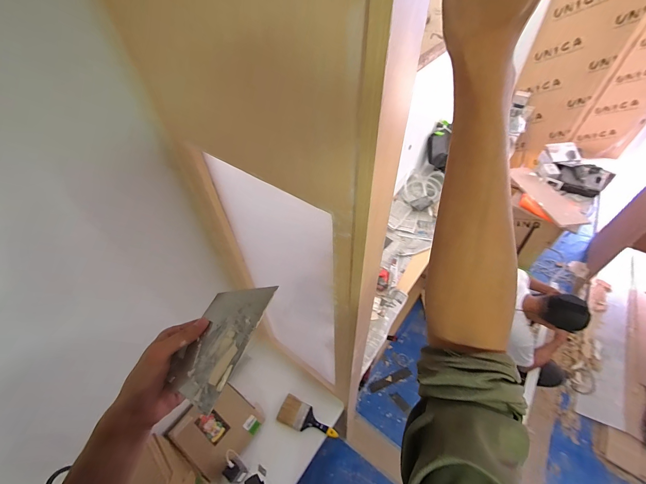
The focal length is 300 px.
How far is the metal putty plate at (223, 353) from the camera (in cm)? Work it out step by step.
Opposite edges: (273, 286), (202, 414)
Real span parallel to the image plane ≈ 16.6 cm
Span in the image = √((273 - 202)² + (414 - 286)²) = 146 px
Depth = focal length · real span / span in the image = 300 · 16.6 / 146 = 34.1 cm
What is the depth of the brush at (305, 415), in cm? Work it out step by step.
Opposite edges: (280, 406), (339, 436)
Real span parallel to the image plane ≈ 27.4 cm
Span in the image = √((339 - 280)² + (436 - 406)²) = 66 px
Depth = focal length · real span / span in the image = 300 · 27.4 / 66 = 124.5 cm
